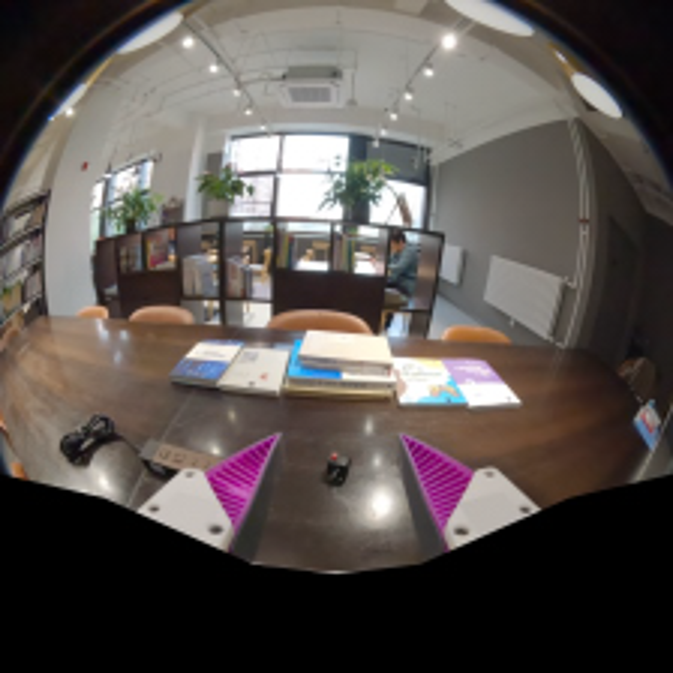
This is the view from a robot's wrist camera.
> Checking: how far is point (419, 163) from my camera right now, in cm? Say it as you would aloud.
Five hundred seventeen centimetres
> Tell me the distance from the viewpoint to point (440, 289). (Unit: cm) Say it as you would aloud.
Five hundred thirty-five centimetres
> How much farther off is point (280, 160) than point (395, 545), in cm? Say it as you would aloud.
Four hundred eighty-nine centimetres
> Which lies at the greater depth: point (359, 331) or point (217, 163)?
Point (217, 163)
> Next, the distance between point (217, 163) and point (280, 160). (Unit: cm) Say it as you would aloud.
One hundred sixty-eight centimetres
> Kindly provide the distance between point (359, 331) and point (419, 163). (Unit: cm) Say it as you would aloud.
Six hundred fourteen centimetres
